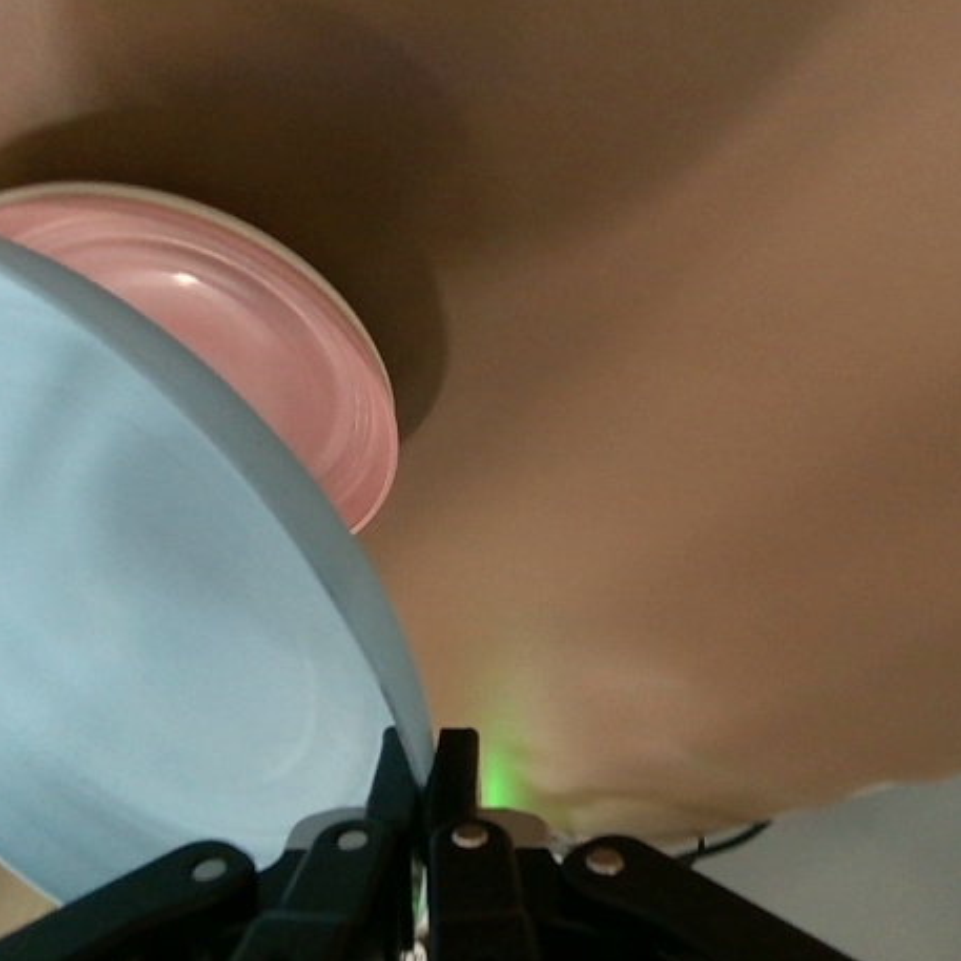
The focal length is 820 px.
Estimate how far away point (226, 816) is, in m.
0.20
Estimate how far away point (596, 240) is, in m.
0.29
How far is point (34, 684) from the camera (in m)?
0.21
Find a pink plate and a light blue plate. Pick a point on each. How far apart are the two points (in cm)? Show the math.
Pink plate: pixel (217, 282), depth ≈ 28.8 cm
Light blue plate: pixel (99, 619), depth ≈ 20.0 cm
Difference across the image ≈ 10.3 cm
Depth difference = 28.8 − 20.0 = 8.8 cm
Distance = √(difference across the image² + depth difference²) = √(10.3² + 8.8²) = 13.5 cm
